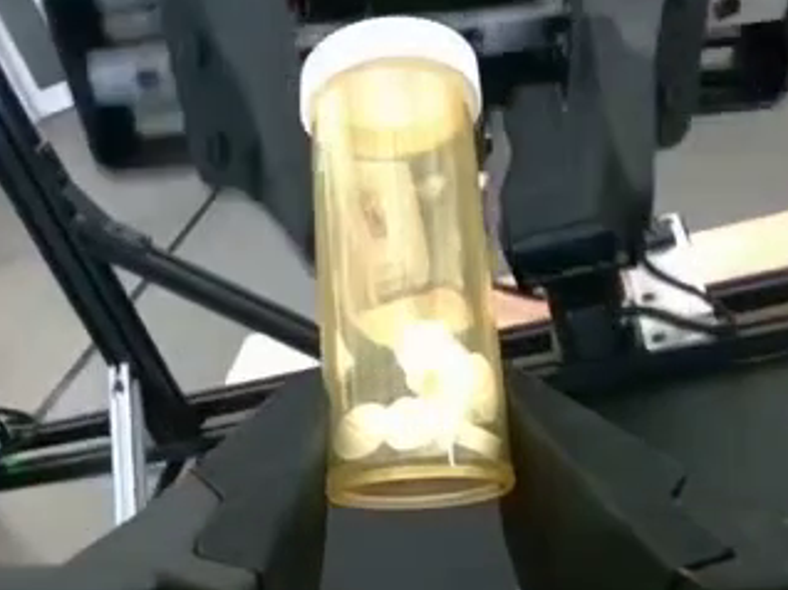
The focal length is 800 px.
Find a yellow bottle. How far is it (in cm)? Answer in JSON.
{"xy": [420, 457], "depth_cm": 9.0}
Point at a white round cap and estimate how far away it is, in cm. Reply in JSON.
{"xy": [400, 35], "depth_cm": 11.3}
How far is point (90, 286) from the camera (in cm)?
63.1
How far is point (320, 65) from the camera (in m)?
0.119
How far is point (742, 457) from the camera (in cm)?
47.9
